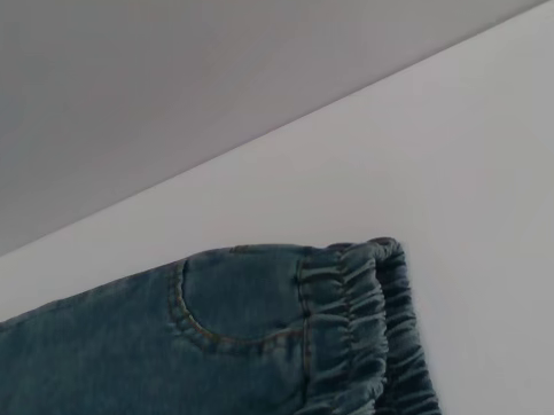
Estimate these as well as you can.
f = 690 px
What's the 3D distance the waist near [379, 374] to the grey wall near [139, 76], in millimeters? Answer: 235 mm
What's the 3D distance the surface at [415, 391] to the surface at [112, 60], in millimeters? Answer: 260 mm
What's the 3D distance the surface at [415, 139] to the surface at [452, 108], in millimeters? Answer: 31 mm
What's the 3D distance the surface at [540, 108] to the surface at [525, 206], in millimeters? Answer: 72 mm
